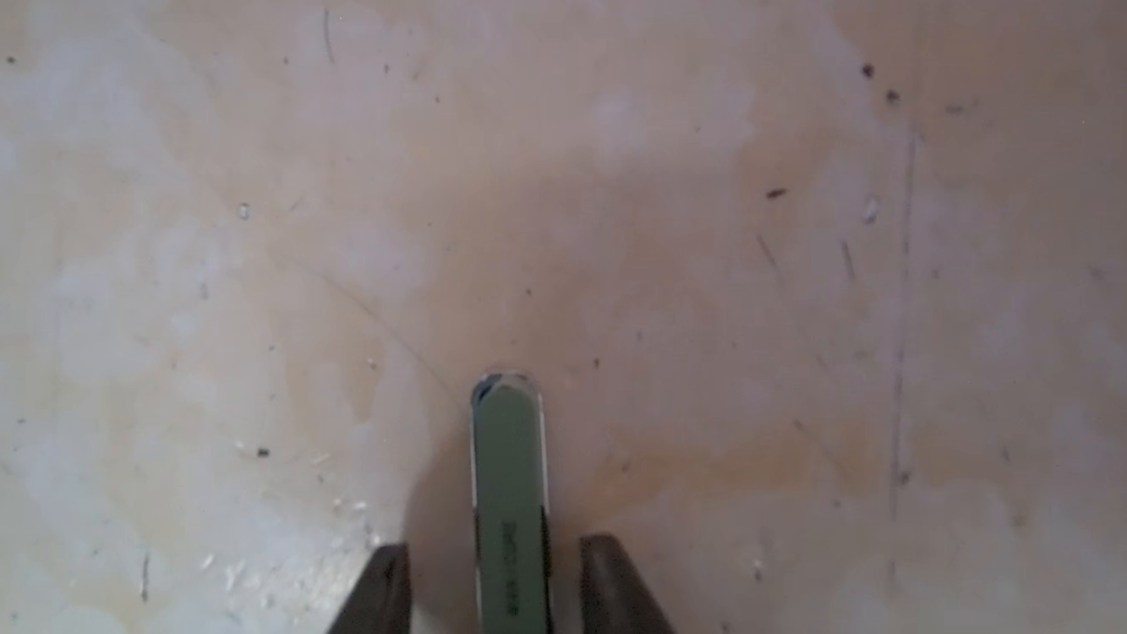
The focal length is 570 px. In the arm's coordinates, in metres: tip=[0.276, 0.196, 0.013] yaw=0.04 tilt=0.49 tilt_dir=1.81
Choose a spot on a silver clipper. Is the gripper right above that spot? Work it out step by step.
Silver clipper: pixel (511, 558)
Spot straight below the gripper: (491, 581)
Error right in the picture ≈ 0.003 m
Error up in the picture ≈ 0.005 m
Picture right, in the arm's axes = (cos(yaw), sin(yaw)) = (cos(0.04), sin(0.04)) = (0.999, 0.040)
Picture up, in the arm's axes = (-sin(yaw), cos(yaw)) = (-0.040, 0.999)
Move = error right × picture right + error up × picture up = 0.003 × (0.999, 0.040) + 0.005 × (-0.040, 0.999) = (0.003, 0.005) m
New position = tip + move = (0.276, 0.196) + (0.003, 0.005) = (0.279, 0.201) m
Distance to move = √(0.003² + 0.005²) = 0.006 m
Lined up (within 0.02 m)? 0.006 < 0.02, so yes
